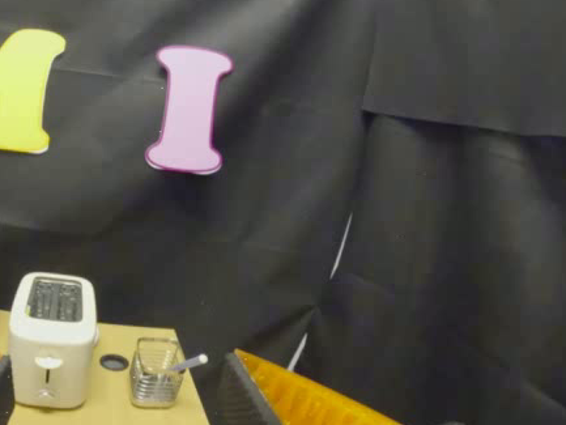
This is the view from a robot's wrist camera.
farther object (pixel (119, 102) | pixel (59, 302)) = pixel (119, 102)
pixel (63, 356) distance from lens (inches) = 18.9
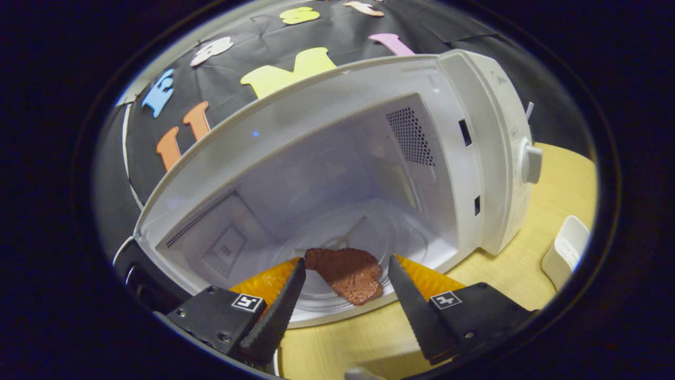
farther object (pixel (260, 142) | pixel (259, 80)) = pixel (259, 80)
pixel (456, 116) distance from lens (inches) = 3.5
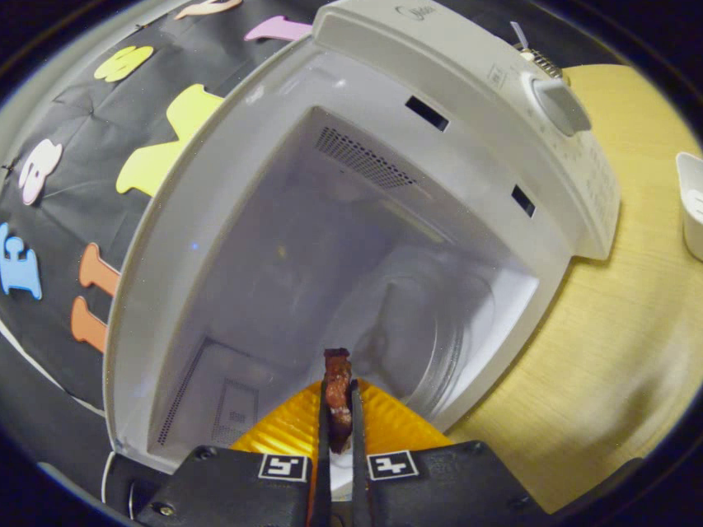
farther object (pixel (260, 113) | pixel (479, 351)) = pixel (479, 351)
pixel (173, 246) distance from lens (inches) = 3.2
